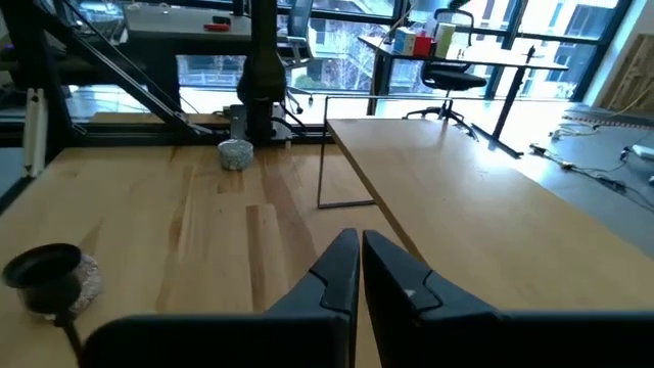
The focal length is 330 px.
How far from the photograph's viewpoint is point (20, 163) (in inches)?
21.72

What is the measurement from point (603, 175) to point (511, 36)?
74.41 inches

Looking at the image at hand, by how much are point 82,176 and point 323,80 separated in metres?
3.20

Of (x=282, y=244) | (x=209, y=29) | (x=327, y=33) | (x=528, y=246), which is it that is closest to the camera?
(x=528, y=246)

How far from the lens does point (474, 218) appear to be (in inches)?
11.85

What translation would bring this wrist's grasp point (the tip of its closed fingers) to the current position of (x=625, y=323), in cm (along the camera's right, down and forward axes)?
(2.1, -0.4, -7.4)

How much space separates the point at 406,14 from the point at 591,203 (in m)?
2.33

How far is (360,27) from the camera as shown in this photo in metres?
3.40

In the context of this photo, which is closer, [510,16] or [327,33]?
[327,33]

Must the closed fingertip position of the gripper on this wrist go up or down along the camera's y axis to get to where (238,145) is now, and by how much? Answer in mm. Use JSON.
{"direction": "up", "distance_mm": 91}

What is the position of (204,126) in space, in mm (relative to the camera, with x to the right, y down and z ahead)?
(-284, -129, 727)

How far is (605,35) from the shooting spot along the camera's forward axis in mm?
4423

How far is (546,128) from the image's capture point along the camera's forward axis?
12.563 ft

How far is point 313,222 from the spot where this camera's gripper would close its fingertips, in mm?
409

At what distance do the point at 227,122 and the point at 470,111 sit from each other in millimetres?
3477

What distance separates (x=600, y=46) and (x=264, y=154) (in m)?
5.70

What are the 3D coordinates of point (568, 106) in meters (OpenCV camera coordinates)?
(3.283, -1.094, 4.606)

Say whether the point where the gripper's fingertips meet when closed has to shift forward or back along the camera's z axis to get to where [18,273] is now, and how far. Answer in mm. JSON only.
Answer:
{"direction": "forward", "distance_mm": 62}

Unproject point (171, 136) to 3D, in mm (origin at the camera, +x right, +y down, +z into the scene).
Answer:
(-331, -98, 670)

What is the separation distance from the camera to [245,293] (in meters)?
0.39

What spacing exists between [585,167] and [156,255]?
12.059ft

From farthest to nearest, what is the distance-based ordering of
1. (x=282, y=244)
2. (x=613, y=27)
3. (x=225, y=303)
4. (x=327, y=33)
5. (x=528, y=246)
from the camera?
1. (x=613, y=27)
2. (x=327, y=33)
3. (x=282, y=244)
4. (x=225, y=303)
5. (x=528, y=246)

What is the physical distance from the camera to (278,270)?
422mm

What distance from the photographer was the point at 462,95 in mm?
3793

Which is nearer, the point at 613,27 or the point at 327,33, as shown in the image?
the point at 327,33

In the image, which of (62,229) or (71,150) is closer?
(62,229)

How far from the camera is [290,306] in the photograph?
6.0 centimetres
